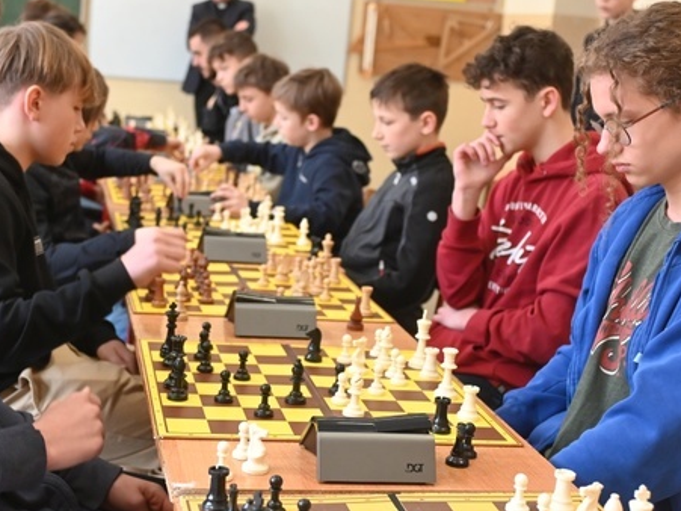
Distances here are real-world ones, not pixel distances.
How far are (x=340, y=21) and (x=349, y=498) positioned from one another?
885 centimetres

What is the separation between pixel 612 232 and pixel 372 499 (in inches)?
41.1

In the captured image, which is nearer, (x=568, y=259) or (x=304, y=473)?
(x=304, y=473)

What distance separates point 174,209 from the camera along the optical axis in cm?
436

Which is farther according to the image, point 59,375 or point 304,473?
point 59,375

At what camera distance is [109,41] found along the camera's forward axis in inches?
387

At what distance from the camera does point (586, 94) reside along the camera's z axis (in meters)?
2.59

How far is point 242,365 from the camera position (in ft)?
7.66

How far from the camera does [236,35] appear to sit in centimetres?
724

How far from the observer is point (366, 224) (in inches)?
169

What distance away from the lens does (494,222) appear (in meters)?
3.48

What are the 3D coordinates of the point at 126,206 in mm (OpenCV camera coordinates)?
(-948, -217, 4758)

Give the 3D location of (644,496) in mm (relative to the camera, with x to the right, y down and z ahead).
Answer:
(448, 356, 1628)

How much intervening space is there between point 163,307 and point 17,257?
1.38 ft

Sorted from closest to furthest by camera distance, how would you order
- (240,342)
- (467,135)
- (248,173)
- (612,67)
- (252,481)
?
(252,481), (612,67), (240,342), (248,173), (467,135)

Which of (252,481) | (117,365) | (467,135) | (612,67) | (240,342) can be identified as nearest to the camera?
(252,481)

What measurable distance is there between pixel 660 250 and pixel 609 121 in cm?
30

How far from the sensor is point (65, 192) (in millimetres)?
4293

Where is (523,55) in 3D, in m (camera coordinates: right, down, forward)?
(0.55, -0.60, 3.29)

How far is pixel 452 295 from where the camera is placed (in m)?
3.49

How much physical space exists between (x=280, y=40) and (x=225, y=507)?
887 centimetres

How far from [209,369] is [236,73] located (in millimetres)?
4228

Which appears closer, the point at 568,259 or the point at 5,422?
the point at 5,422
